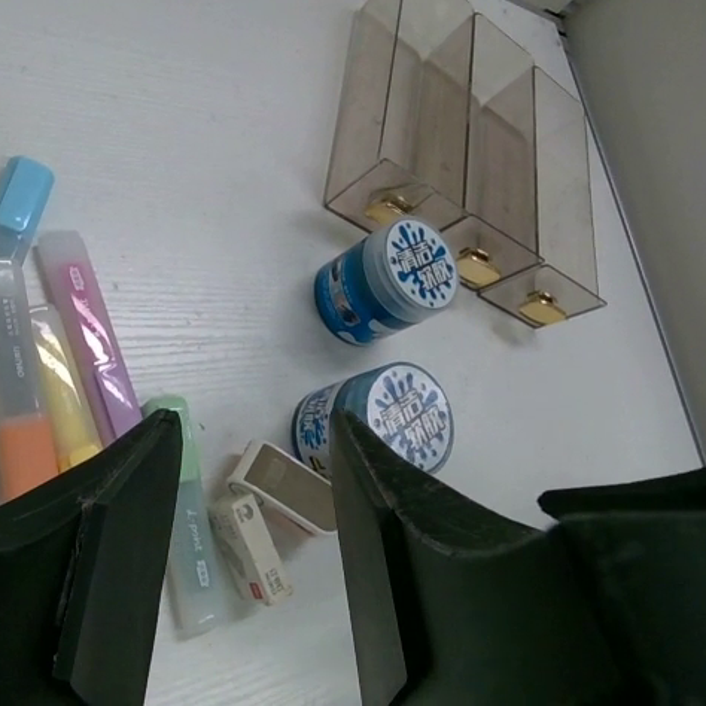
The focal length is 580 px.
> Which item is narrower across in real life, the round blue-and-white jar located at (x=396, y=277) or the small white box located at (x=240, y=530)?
the small white box
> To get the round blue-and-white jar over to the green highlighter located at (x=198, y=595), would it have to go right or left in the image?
left
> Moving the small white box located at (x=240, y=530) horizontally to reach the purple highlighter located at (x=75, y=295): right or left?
left
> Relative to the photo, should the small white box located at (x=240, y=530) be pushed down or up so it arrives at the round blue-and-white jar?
up
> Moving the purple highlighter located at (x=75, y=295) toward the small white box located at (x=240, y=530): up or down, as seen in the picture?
down
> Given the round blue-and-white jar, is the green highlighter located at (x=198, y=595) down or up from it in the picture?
down
